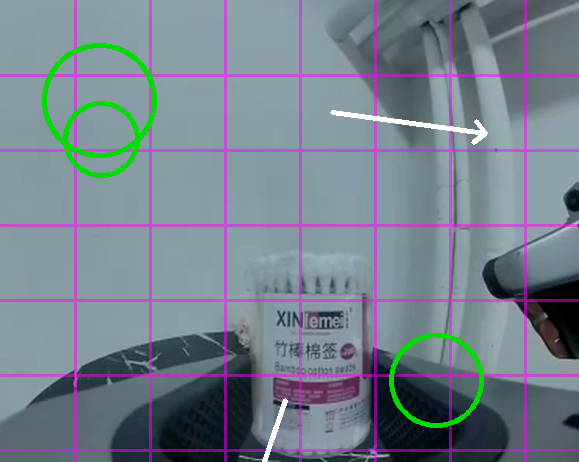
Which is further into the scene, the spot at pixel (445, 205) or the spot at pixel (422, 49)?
spot at pixel (422, 49)
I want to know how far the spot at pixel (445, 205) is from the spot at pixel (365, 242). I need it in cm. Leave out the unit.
37.1
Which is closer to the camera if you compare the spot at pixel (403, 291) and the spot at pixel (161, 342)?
spot at pixel (161, 342)
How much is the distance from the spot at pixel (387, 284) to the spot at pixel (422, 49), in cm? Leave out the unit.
136.0
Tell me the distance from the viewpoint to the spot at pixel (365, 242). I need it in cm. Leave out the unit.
101.3
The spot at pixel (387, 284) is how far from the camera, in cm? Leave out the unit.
106.0
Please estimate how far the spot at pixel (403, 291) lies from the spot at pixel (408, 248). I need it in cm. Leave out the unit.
22.5
